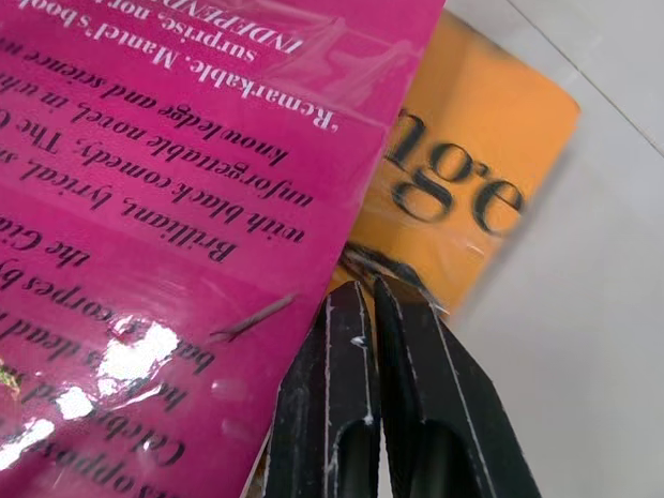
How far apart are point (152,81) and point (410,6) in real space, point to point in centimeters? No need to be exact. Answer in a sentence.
They're about 7 centimetres apart.
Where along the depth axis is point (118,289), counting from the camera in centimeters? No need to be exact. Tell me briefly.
Roughly 9 centimetres from the viewpoint.
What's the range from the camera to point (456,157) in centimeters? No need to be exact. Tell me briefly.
Somewhere near 12 centimetres.
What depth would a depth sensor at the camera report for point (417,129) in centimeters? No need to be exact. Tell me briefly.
Roughly 13 centimetres.
